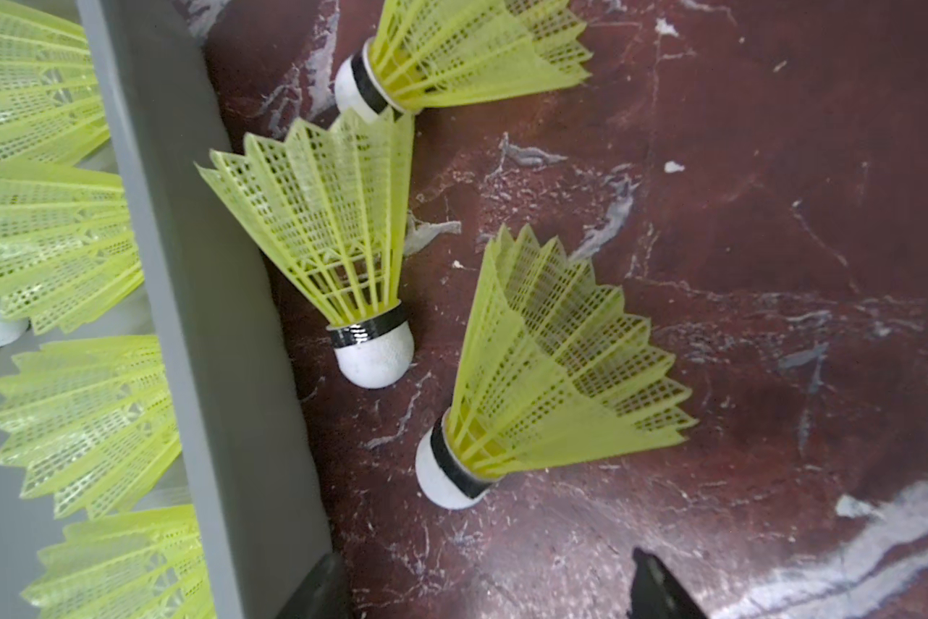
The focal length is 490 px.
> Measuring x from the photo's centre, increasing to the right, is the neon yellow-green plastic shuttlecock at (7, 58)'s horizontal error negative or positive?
negative
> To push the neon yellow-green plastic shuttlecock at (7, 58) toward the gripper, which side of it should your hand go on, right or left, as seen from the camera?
left
